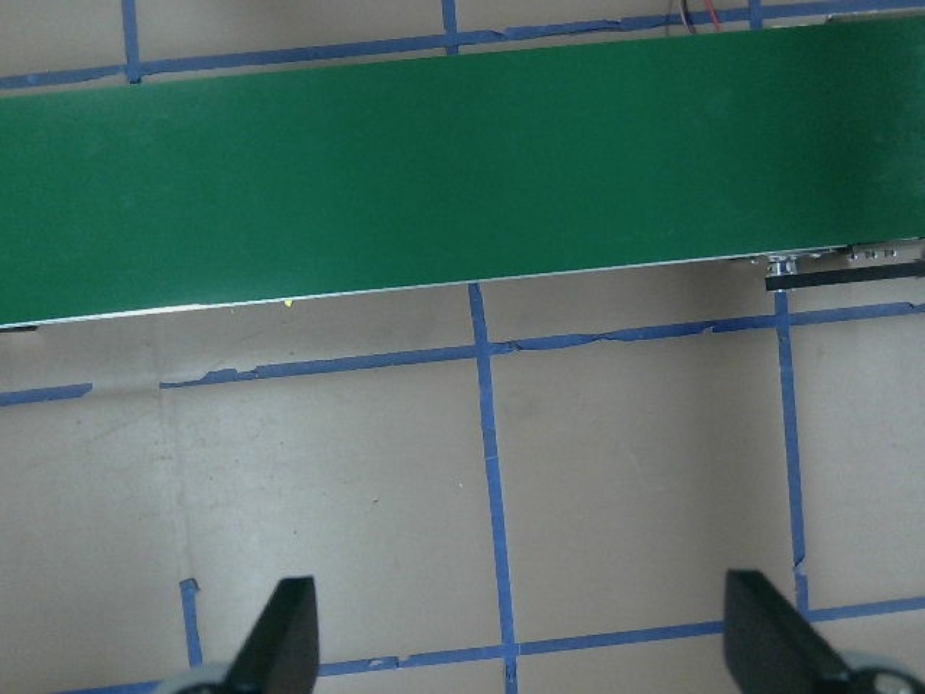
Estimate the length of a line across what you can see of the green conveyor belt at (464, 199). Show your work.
Physical size ≈ 14.8 cm
Edge pixels: (451, 57), (472, 278)
Size in the image = √((472 - 451)² + (278 - 57)²) = 222 px
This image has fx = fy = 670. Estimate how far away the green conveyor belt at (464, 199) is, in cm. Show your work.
Distance from the camera = focal length · physical size / size in the image = 670 · 14.8 / 222 = 44.7 cm
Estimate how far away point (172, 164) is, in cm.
44.0
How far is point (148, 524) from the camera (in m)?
0.524
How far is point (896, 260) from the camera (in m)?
0.476
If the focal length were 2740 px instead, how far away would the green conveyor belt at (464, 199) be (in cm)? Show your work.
Distance from the camera = focal length · physical size / size in the image = 2740 · 14.8 / 222 = 182.7 cm
